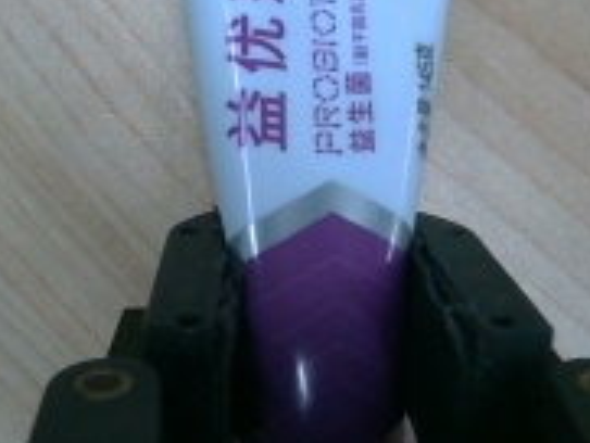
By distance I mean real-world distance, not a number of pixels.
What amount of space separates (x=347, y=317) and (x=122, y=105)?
5.3cm

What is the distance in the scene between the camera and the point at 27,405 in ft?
0.365

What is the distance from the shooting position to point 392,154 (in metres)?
0.087

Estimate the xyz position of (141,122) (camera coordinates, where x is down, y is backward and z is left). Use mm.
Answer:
(-16, -112, 25)

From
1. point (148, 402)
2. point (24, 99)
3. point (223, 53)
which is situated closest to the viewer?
point (148, 402)

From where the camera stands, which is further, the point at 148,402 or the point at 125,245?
the point at 125,245

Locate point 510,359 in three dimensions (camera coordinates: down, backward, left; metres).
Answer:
(0.014, -0.071, -0.021)

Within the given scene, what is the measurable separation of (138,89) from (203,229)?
0.029 meters

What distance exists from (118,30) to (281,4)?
0.038m

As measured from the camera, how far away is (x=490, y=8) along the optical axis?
0.116 m

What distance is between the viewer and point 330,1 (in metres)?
0.085

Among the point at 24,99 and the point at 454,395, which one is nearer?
the point at 454,395

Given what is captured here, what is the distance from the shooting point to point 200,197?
0.371 feet

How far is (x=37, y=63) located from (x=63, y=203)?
0.023m

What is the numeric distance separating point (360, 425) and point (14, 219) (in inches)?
2.52

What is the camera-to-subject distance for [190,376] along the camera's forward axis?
0.072 meters

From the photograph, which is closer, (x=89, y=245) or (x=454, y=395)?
(x=454, y=395)

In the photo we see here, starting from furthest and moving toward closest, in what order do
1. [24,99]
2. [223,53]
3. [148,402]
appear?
[24,99] → [223,53] → [148,402]

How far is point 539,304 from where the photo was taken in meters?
0.117

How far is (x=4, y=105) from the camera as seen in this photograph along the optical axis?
0.111m

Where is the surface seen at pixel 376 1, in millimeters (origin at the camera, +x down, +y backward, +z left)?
(-27, -86, -10)

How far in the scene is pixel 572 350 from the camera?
11.7 cm
